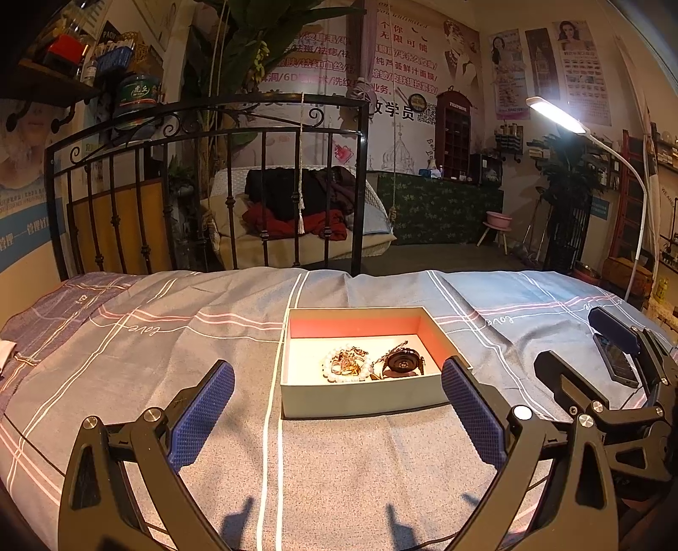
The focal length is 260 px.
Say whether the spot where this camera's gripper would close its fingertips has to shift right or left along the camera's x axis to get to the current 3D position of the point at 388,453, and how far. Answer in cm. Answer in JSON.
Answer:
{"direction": "right", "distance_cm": 4.5}

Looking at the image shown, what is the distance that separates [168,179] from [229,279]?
0.518 meters

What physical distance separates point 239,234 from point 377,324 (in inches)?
48.63

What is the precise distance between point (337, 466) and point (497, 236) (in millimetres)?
3288

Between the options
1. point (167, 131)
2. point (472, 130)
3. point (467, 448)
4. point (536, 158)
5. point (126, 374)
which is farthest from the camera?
point (472, 130)

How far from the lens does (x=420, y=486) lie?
0.530 ft

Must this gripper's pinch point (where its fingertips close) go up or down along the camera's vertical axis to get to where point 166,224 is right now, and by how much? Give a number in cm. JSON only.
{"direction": "up", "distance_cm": 24.3}

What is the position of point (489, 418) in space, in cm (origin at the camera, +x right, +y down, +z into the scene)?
(4.6, 4.0, 6.3)

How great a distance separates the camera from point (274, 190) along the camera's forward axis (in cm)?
146.6

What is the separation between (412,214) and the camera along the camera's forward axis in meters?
2.472

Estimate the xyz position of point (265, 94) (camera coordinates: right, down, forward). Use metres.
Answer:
(-0.231, -0.605, 0.637)

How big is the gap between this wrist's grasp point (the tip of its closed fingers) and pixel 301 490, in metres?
0.134

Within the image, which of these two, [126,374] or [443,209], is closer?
[126,374]

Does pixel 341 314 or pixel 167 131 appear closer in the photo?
pixel 341 314

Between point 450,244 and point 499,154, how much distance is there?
5.007 feet

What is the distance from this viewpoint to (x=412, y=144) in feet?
8.598

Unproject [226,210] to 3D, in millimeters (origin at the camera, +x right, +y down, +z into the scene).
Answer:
(-664, -447, 1399)

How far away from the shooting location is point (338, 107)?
7.362 ft

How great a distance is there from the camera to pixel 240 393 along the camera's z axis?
25.0cm

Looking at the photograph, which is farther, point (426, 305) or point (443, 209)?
point (443, 209)

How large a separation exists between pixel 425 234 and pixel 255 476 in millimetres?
2702

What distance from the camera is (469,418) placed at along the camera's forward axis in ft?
0.247

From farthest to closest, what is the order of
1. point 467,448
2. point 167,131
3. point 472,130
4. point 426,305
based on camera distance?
point 472,130 > point 167,131 > point 426,305 > point 467,448

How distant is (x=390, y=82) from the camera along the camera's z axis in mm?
2241

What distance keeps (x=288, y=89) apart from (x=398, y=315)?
8.653ft

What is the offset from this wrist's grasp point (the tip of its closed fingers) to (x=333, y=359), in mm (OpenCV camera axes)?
(-7, 59, 195)

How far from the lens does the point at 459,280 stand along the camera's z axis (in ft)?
1.841
